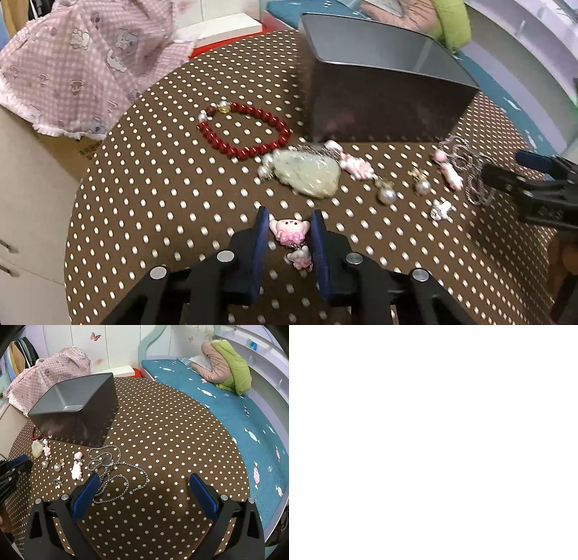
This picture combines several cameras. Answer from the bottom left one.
Between the teal cover at column 226, row 406 and the box at column 75, row 411, the one that comes first in depth is the box.
Between the box at column 75, row 411 and the pink charm at column 77, row 468, the distance is 7.3 centimeters.
distance from the spot at pixel column 100, row 370 to the teal cover at column 226, row 406 is roughly 142.4 centimeters
Looking through the camera, the spot at pixel column 99, row 470 is about 12.9 centimeters away.
Relative to the camera, the pink charm at column 77, row 468 sits at a depth of 12.2 centimeters.
From the lens, the spot at pixel column 205, row 431 is about 16.2 centimeters away.
The 3D distance between the spot at pixel column 205, row 431 and the spot at pixel column 150, row 351 comes to 142.5 centimeters.
